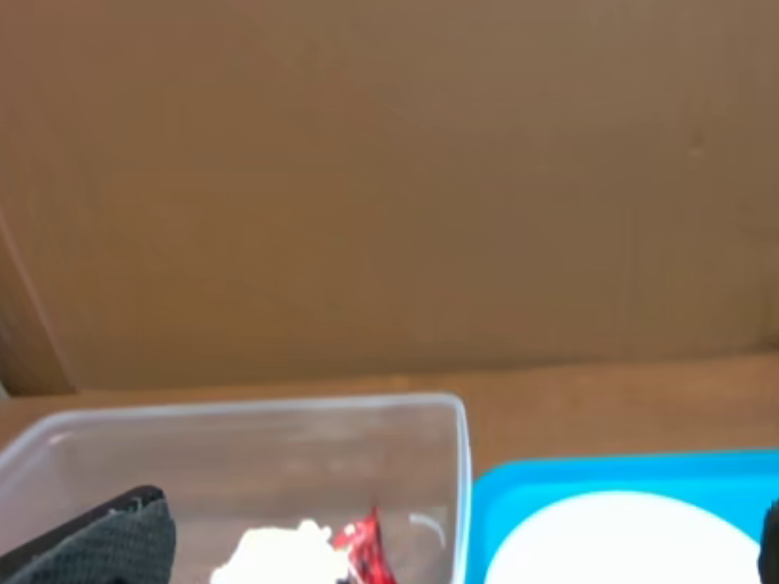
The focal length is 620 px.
### Q: how far are the fingertips from the teal tray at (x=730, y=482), in centimeters? Reply in plain English.
About 45.0 cm from the teal tray.

